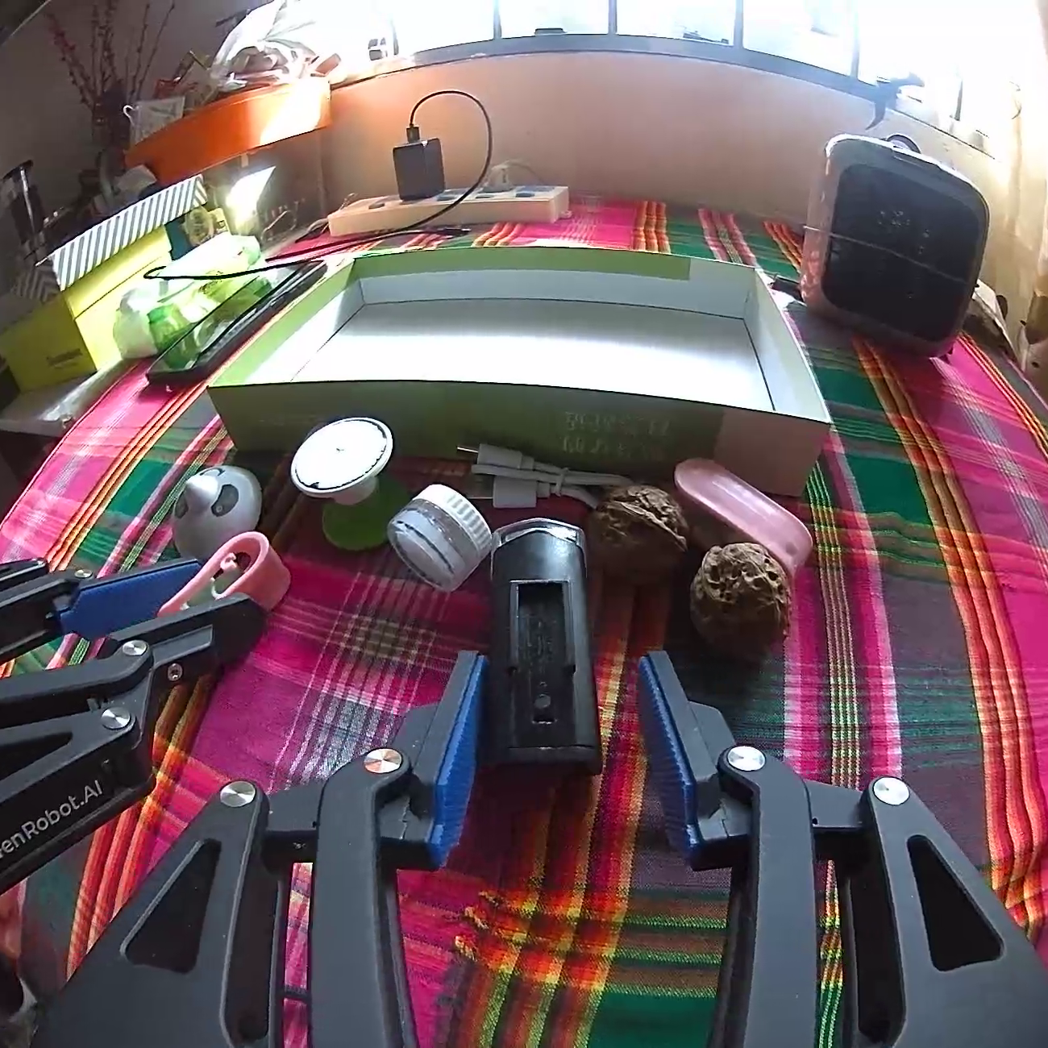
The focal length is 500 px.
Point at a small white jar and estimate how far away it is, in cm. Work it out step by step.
Position in the image: (441, 533)
Edge pixels: (408, 504), (474, 570)
Span in pixels = √((474 - 408)² + (570 - 504)²) = 93 px
Real span ≈ 2.6 cm
Depth = focal length × real span / span in pixels = 500 × 2.6 / 93 = 14.0 cm
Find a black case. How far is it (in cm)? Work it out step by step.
Position in the image: (542, 646)
Edge pixels: (490, 645), (589, 645)
Span in pixels = 589 - 490 = 99 px
Real span ≈ 2.3 cm
Depth = focal length × real span / span in pixels = 500 × 2.3 / 99 = 11.6 cm
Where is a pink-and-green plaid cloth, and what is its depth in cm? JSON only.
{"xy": [925, 501], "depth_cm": 16.7}
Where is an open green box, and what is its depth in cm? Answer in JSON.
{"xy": [546, 347], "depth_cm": 23.0}
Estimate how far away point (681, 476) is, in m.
0.141
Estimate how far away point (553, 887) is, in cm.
9.4
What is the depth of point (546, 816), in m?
0.105
